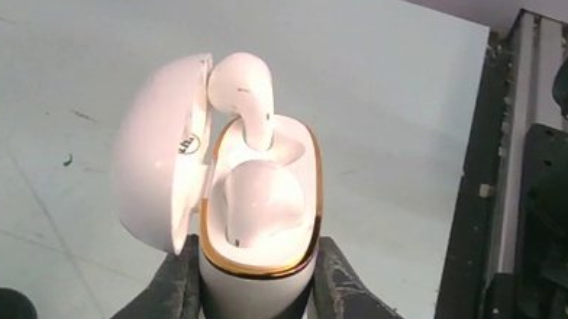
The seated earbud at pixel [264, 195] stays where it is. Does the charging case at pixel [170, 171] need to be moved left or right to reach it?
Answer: right
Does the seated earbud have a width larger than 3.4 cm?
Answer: no
